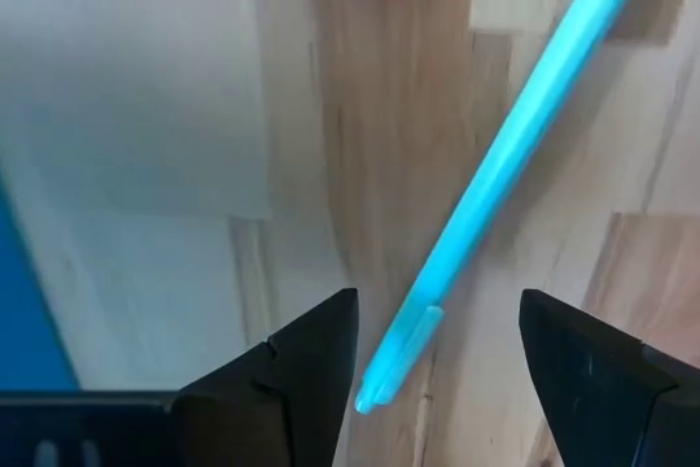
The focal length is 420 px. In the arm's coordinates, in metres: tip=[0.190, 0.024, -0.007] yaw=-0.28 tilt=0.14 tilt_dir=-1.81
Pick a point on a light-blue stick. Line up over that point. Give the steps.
Light-blue stick: at (490, 195)
Spot straight below the gripper: (446, 300)
Error right in the image ≈ 0.009 m
Error up in the image ≈ 0.030 m
Image right, in the arm's axes = (cos(yaw), sin(yaw)) = (cos(-0.28), sin(-0.28)) = (0.961, -0.276)
Image up, in the arm's axes = (-sin(yaw), cos(yaw)) = (0.276, 0.961)
Move = error right · image right + error up · image up = 0.009 · (0.961, -0.276) + 0.030 · (0.276, 0.961) = (0.017, 0.026) m
Target = tip + move = (0.190, 0.024) + (0.017, 0.026) = (0.207, 0.050) m
Distance to move = √(0.017² + 0.026²) = 0.031 m
Lined up before moving (within 0.02 m)? 0.031 ≥ 0.02, so no
